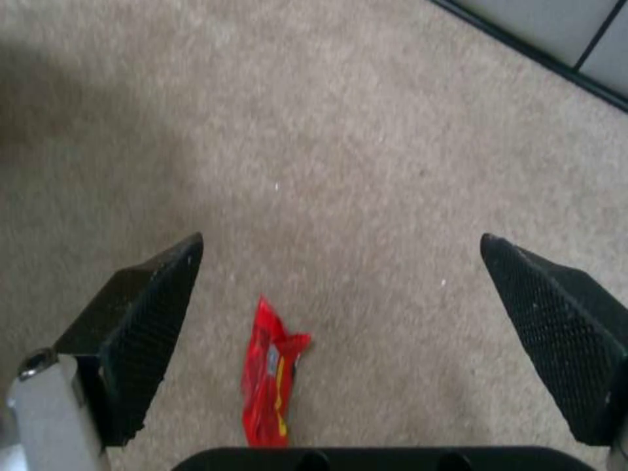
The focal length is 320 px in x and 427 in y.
> The small red wrapper at (272, 383) is how far from the camera? [cm]
19.7 cm
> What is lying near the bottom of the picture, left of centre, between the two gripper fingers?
A shiny red wrapper or packet
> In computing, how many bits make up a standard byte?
A standard byte is made up of eight bits.
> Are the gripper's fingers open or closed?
Open
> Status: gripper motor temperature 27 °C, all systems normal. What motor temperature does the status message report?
The gripper motor temperature is reported as 27 °C.
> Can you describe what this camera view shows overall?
The view looks down at a beige, speckled carpet-like surface with a shiny red packet lying on it. Two black textured gripper fingers reach in from the left and right edges. Pale grey panels with dark edging show in the top right corner.
> whats closer to the camera the spot at pixel (599, 104) or the spot at pixel (339, 406)
the spot at pixel (339, 406)
